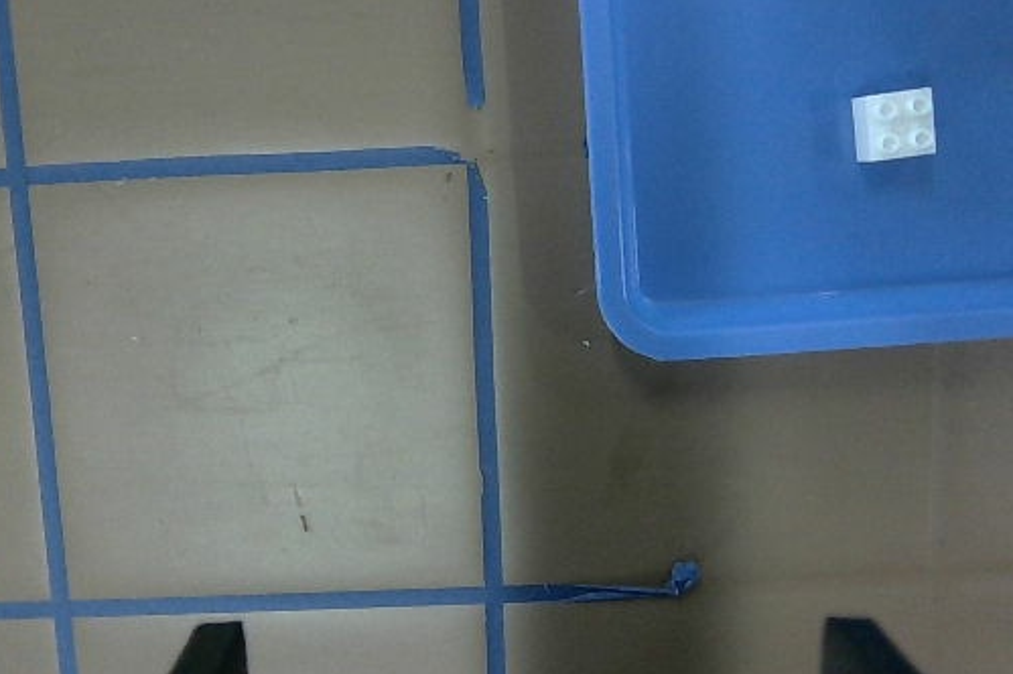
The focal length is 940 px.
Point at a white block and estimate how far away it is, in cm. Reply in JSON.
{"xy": [892, 120], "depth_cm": 46.1}
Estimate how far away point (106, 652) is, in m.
0.527
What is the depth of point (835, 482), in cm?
50.7
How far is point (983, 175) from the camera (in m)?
0.483
